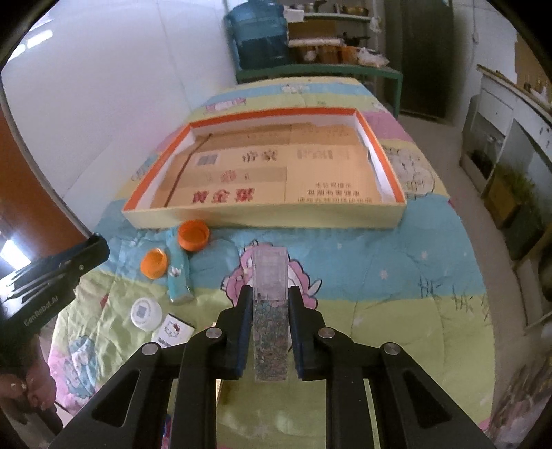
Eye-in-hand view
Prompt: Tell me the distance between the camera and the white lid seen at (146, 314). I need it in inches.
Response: ~6.0 in.

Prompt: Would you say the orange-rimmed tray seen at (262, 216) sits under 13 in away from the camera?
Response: Yes.

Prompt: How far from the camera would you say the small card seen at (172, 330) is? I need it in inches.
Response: ~5.6 in.

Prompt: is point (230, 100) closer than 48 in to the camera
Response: Yes.

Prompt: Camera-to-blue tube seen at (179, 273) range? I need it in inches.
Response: ~6.8 in.

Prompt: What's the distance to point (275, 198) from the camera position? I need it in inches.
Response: ~8.7 in.

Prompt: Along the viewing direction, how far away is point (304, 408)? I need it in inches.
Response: ~4.2 in.

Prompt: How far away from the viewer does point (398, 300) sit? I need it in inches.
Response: ~5.5 in.

